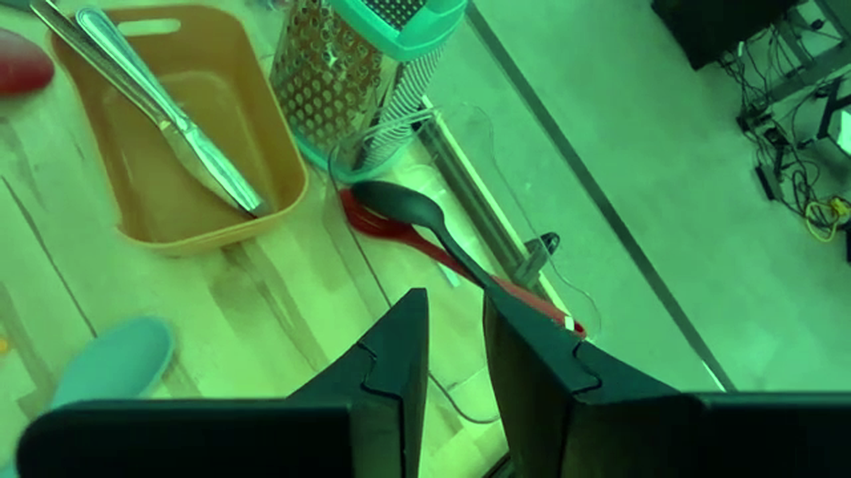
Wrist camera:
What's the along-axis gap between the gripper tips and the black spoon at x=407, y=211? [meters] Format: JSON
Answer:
{"answer_m": 0.288}
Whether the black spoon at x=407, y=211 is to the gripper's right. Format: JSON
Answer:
{"answer": false}
